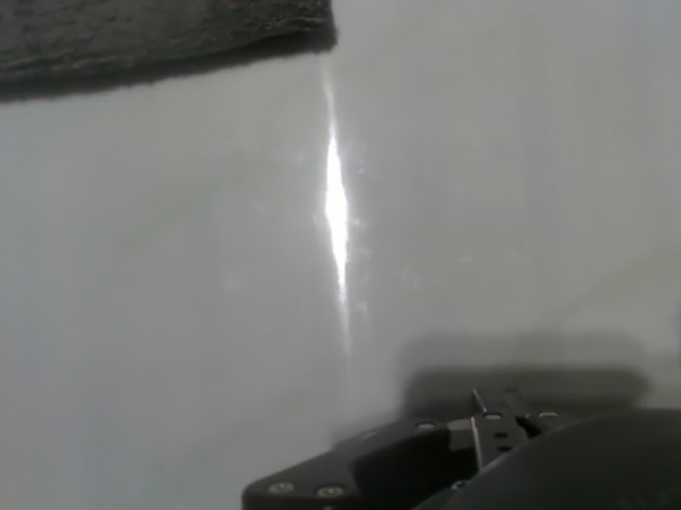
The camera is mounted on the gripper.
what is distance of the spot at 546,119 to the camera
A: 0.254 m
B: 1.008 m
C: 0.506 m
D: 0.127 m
A

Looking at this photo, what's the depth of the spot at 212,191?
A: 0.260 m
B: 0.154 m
A

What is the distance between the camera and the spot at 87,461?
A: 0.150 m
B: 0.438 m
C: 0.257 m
C

